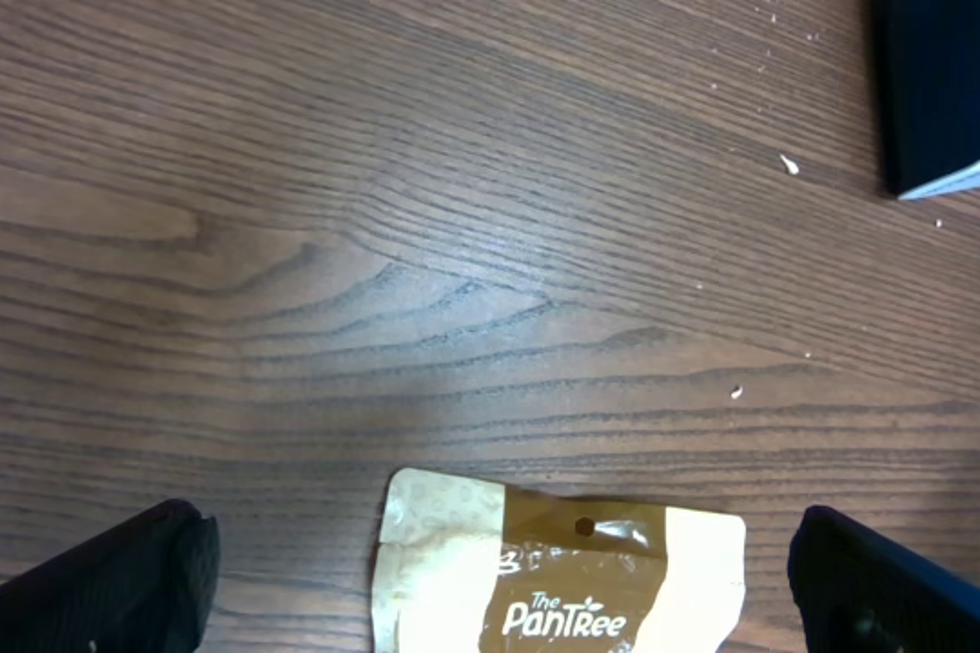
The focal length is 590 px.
(1) The packet near [519, 572] — how far ahead of the fingertips along the approach axis? Use mm. Answer in JSON.
Solution: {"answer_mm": 83}
(2) In this wrist-cam shot, is the packet near [519, 572] on the left or the right side of the fingers? Answer in JSON.
Solution: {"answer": "right"}
